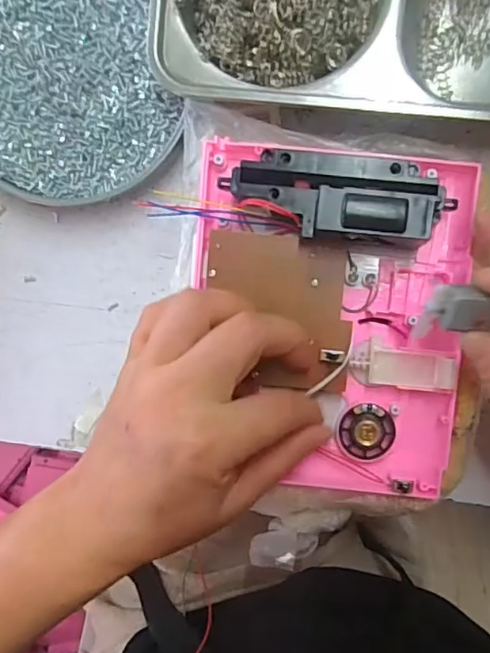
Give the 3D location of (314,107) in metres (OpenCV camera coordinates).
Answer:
(0.039, -0.118, 0.310)

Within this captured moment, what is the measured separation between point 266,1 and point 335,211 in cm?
10.6

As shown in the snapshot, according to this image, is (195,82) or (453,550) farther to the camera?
(453,550)

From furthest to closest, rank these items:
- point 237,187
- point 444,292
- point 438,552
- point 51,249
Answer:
point 438,552, point 51,249, point 237,187, point 444,292

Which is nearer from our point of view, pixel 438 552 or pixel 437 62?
pixel 437 62

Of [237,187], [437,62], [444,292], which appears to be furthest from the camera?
[437,62]

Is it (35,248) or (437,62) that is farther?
(35,248)

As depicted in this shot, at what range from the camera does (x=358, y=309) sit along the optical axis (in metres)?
0.28

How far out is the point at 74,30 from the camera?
310mm

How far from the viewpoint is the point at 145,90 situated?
307 mm

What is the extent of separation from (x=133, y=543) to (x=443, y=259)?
19.6 cm

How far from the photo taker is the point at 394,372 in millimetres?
264

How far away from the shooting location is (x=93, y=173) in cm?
31.5

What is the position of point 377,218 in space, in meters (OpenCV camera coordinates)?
(0.058, -0.046, 0.237)

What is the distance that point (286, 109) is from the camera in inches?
12.18

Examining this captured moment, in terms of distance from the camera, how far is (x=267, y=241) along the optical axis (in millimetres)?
274

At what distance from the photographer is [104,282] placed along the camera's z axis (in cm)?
32.4

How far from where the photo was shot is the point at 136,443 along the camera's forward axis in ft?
0.74

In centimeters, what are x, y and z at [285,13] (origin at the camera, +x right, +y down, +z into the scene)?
(2.0, -14.3, 26.8)

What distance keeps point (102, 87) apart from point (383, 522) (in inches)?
12.74

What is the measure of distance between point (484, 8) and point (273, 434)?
242 mm

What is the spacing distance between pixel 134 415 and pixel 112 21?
0.678ft
